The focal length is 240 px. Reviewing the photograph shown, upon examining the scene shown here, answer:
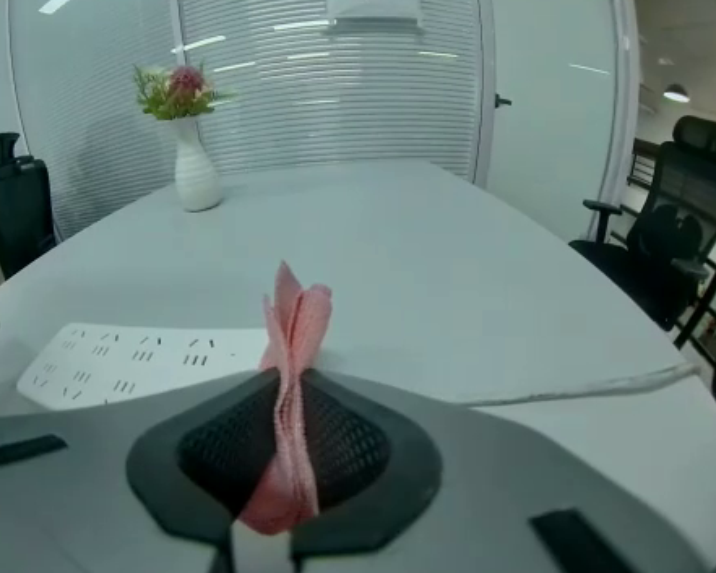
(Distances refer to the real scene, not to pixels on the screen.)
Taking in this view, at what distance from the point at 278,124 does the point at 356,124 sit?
289 millimetres

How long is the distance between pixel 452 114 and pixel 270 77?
2.311ft

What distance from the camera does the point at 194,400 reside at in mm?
70

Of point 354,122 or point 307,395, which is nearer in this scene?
point 307,395

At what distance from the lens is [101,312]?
0.184 m

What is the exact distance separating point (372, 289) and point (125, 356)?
8.71 inches

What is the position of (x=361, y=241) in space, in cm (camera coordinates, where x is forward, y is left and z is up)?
(33.0, -0.5, 6.1)

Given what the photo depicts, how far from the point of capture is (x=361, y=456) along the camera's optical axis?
7.5cm

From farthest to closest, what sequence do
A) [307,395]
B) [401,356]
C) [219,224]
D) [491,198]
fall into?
[491,198], [219,224], [401,356], [307,395]

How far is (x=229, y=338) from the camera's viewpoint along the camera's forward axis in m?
0.153

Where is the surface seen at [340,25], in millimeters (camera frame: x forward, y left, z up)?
(574, 0, 885)

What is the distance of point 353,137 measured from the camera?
2.663 ft

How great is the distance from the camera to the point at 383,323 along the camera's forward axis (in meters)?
0.214

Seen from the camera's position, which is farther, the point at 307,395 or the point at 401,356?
the point at 401,356

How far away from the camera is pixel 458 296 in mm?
245

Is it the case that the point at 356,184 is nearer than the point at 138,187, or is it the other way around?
the point at 356,184

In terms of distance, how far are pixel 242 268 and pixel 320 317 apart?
0.202 metres

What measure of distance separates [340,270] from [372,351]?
11.3 cm

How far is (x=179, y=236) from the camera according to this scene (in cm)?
34.1

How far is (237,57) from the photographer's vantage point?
0.567 meters

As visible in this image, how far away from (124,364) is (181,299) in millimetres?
111

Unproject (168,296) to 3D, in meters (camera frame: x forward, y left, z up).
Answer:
(0.221, 0.207, -0.017)

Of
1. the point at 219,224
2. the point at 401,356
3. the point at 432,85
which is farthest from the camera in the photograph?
the point at 432,85
